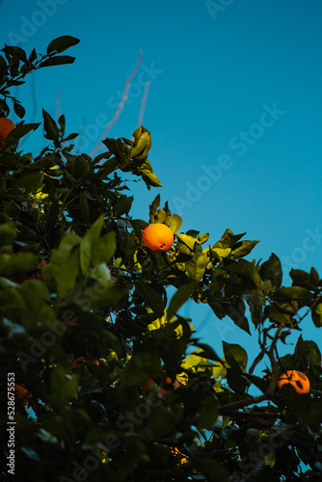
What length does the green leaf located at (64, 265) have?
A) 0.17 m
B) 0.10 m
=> B
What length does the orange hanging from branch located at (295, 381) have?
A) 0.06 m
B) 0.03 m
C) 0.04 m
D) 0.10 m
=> A
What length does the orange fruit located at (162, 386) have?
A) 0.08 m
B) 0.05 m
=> A
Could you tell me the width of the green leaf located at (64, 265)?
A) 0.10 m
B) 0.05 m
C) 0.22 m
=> B
